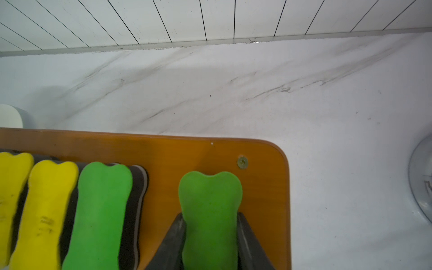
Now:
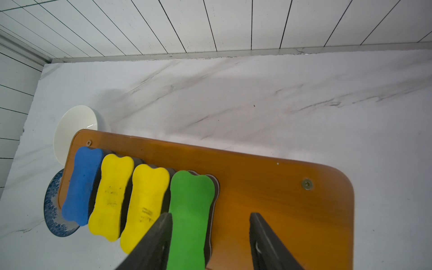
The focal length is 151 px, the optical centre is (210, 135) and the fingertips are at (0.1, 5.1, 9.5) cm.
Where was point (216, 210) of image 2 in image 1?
[145, 207]
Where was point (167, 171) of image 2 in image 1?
[76, 165]
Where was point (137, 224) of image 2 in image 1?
[33, 240]
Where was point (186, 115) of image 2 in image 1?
[139, 111]
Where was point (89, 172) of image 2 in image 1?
out of view
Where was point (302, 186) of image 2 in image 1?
[237, 165]
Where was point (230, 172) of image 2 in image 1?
[160, 159]
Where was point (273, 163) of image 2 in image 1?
[207, 143]
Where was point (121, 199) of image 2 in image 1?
[13, 209]
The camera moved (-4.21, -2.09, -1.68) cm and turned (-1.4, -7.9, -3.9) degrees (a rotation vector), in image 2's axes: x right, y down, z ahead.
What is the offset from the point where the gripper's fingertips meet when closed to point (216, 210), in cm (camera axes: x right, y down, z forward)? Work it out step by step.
Same point in image 1: (145, 207)
Lens distortion: small
Without the rotation = (145, 207) rotated by (1.4, 7.9, 3.9) degrees = (165, 196)
Parallax in x = 165 - 216 = -51 px
Pixels from centre = 165 - 210 = -45 px
Depth = (focal length * move right - pixels from centre * move ahead) / parallax = (151 * (-4.21) - (-45) * (-1.68)) / (-51) = (-635.71 - 75.6) / (-51) = -711.31 / (-51) = 13.9 cm
Right of the camera ≈ 0.6 cm
Down from the camera ≈ 6.5 cm
Offset = (right, down, depth) - fingertips = (0.6, 6.5, 13.9) - (0.1, 5.1, 9.5) = (0.5, 1.4, 4.4) cm
Between the fingers? no
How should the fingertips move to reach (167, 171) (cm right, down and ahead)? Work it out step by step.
Same point in image 1: (76, 165)
Lens distortion: small
Without the rotation = (76, 165) rotated by (1.4, 7.9, 3.9) degrees = (108, 151)
Parallax in x = 108 - 167 = -59 px
Pixels from centre = 108 - 210 = -102 px
Depth = (focal length * move right - pixels from centre * move ahead) / parallax = (151 * (-4.21) - (-102) * (-1.68)) / (-59) = (-635.71 - 171.36) / (-59) = -807.07 / (-59) = 13.7 cm
Right of the camera ≈ -3.9 cm
Down from the camera ≈ 3.1 cm
Offset = (right, down, depth) - fingertips = (-3.9, 3.1, 13.7) - (0.1, 5.1, 9.5) = (-4.0, -2.0, 4.2) cm
Between the fingers? no
